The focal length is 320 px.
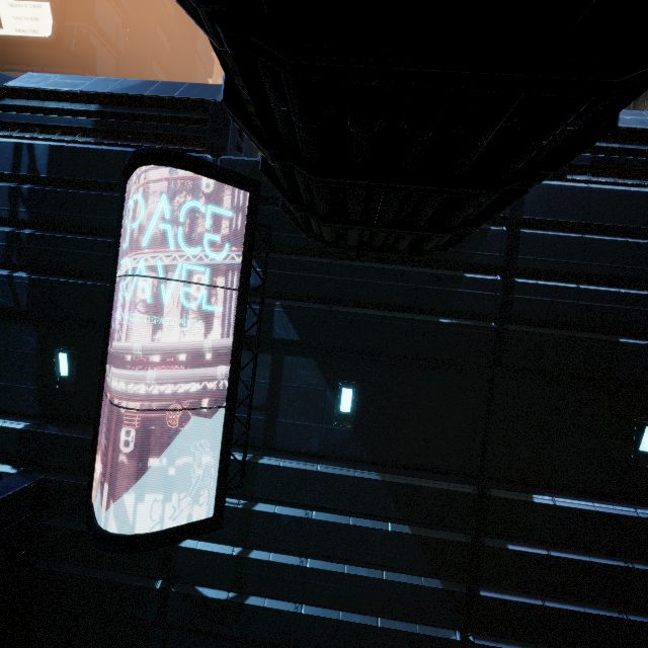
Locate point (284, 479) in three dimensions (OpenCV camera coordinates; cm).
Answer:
(-79, 308, 643)

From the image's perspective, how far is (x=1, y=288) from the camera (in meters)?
6.86

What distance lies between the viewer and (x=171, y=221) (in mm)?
6625

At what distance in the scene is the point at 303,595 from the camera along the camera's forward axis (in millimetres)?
6383

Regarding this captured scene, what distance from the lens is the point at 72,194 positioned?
6773mm

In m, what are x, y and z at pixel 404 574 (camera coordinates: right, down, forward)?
(1.58, 4.91, 6.34)

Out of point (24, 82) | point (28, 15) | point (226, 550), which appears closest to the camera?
point (226, 550)

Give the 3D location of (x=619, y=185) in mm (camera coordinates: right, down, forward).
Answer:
(6006, -2813, 6594)

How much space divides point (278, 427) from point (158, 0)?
3621 centimetres

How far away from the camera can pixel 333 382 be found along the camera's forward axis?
21.6 feet

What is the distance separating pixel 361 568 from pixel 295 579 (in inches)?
52.7

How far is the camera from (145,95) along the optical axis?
23.7 feet

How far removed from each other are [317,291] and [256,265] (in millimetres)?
1328

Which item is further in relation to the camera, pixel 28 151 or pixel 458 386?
pixel 28 151

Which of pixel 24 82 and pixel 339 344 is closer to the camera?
pixel 339 344

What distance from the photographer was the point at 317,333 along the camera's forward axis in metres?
6.41

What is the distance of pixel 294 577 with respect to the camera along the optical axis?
6398mm

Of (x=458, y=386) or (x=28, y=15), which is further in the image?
(x=28, y=15)

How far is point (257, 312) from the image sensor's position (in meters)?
6.49

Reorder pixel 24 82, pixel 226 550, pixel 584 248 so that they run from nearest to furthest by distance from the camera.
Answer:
pixel 584 248 → pixel 226 550 → pixel 24 82

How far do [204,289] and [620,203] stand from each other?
8.28 metres

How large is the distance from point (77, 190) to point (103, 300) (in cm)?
238

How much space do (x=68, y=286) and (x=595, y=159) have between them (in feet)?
36.4
